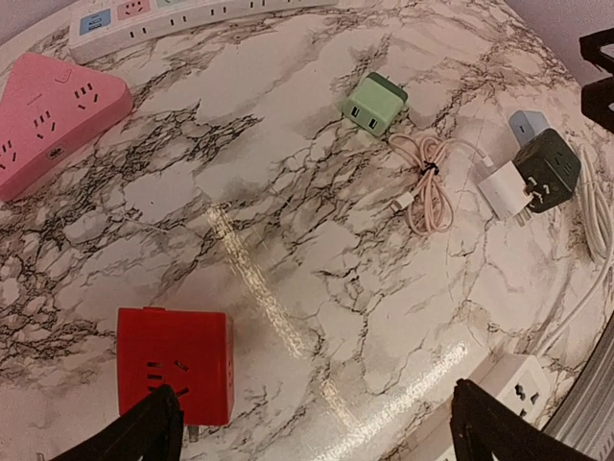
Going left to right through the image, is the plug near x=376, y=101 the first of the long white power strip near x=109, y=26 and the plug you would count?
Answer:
No.
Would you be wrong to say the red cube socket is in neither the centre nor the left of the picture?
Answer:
Yes.
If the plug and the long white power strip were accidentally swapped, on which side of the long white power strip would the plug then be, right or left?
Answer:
Left.
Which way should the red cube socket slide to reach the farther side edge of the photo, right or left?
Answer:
Right.
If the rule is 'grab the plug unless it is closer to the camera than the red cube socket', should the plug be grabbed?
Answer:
Yes.
